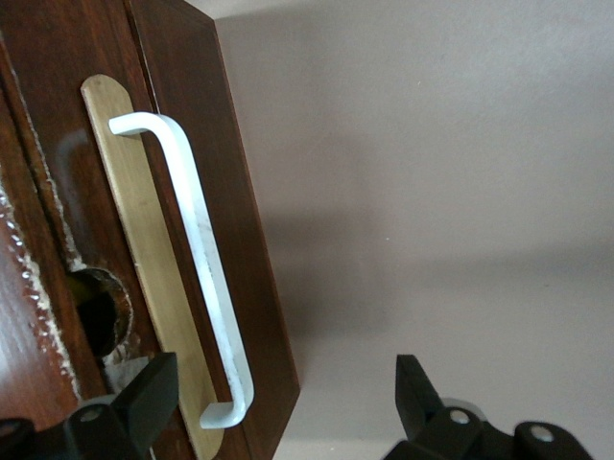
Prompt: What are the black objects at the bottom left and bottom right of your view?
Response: your gripper's fingers

Prompt: Tell me how far into the scene the point at x=484, y=235 sits, measured from the camera.
Response: It's roughly 0.291 m from the lens.

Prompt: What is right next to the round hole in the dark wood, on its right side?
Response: A light-coloured wooden strip is just to the right of the hole.

Prompt: Please report the distance between the lens and the point at x=153, y=185.
Response: Maybe 0.193 m.

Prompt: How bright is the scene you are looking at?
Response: The scene is somewhat dim, with soft shadows on the pale wall.

Prompt: Is the point at x=354, y=206 further back in the scene than the handle seen at x=197, y=259?
Response: Yes

